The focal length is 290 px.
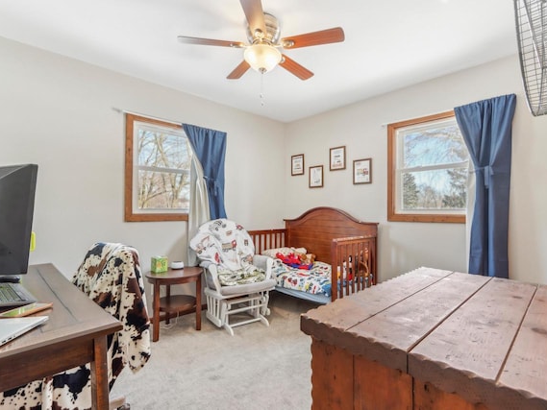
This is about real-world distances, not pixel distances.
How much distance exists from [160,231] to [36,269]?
1390 mm

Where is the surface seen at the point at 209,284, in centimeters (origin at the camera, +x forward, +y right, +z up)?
(291, -64, -79)

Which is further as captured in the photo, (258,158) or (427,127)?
(258,158)

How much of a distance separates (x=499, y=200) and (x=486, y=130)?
616 mm

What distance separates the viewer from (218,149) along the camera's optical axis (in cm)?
350

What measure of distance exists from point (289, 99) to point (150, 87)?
1.53m

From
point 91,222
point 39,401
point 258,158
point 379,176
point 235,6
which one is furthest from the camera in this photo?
point 258,158

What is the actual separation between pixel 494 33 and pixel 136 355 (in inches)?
121

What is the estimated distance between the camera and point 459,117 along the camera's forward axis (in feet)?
8.61

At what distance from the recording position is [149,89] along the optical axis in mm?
3088

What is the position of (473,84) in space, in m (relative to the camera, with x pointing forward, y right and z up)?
(2.60, 1.83, 1.10)

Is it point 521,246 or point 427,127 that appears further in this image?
point 427,127

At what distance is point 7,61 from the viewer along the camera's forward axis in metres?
2.37

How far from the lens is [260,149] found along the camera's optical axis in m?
4.09

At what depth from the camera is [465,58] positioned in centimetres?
245

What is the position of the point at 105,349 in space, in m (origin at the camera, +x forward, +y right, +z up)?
(0.94, -0.53, -0.46)

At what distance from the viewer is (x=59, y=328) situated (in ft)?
3.03

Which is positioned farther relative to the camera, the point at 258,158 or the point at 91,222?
the point at 258,158

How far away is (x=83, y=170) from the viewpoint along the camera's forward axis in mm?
2703

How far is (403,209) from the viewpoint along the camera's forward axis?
3111 millimetres

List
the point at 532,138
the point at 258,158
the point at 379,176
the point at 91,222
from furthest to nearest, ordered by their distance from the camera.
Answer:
the point at 258,158 > the point at 379,176 > the point at 91,222 > the point at 532,138

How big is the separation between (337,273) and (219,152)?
1.96 m

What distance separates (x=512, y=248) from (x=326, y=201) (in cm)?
199
